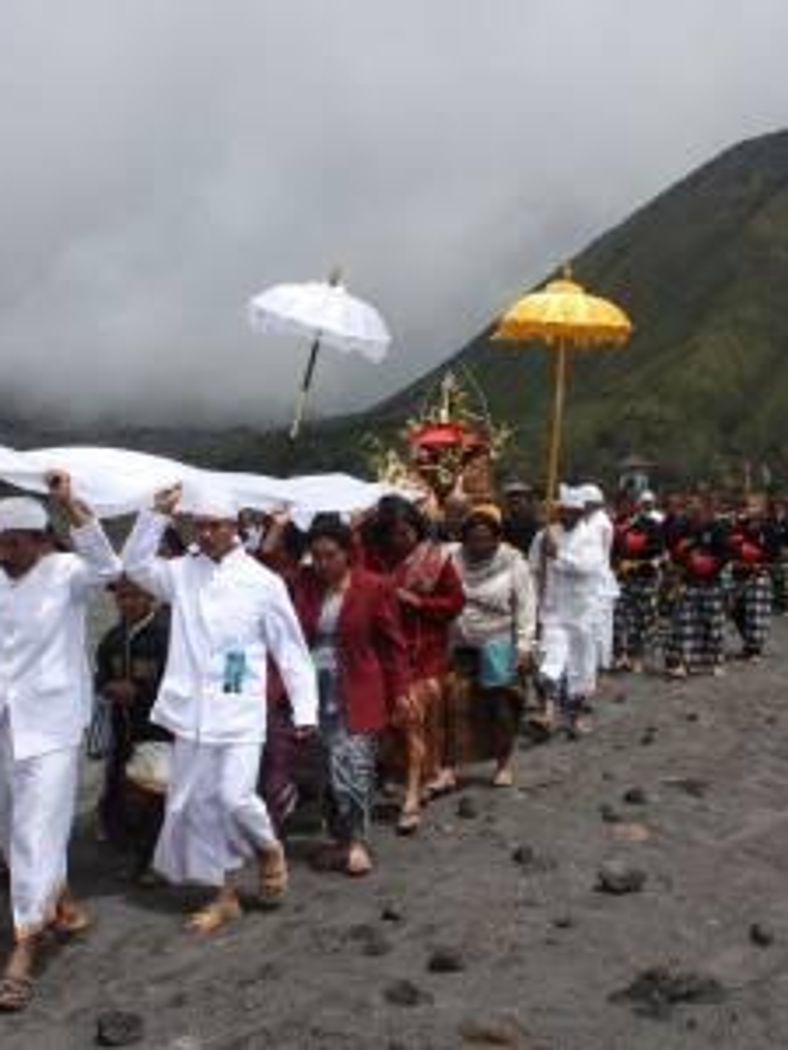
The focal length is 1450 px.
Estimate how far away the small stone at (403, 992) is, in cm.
576.6
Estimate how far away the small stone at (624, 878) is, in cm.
725.4
